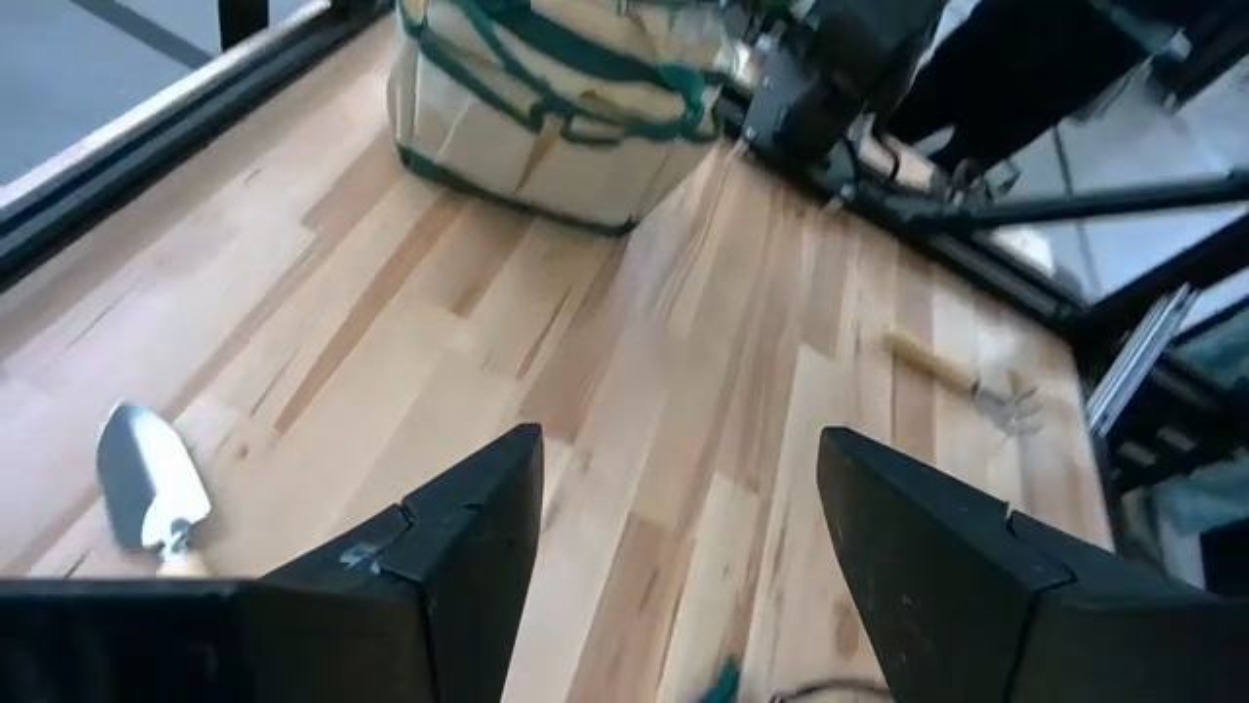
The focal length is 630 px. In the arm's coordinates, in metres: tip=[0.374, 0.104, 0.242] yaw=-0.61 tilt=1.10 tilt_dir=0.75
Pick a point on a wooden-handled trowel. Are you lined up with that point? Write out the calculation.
Wooden-handled trowel: pixel (151, 485)
Going straight down, the gripper lands: below the picture
Gap right in the picture ≈ -0.147 m
Gap up in the picture ≈ 0.077 m
Picture right, in the arm's axes = (cos(yaw), sin(yaw)) = (cos(-0.61), sin(-0.61)) = (0.820, -0.573)
Picture up, in the arm's axes = (-sin(yaw), cos(yaw)) = (0.573, 0.820)
Move = gap right · picture right + gap up · picture up = -0.147 · (0.820, -0.573) + 0.077 · (0.573, 0.820) = (-0.076, 0.147) m
Target = tip + move = (0.374, 0.104) + (-0.076, 0.147) = (0.298, 0.251) m
Distance to move = √((-0.076)² + 0.147²) = 0.165 m
Lined up (within 0.02 m)? 0.165 ≥ 0.02, so no
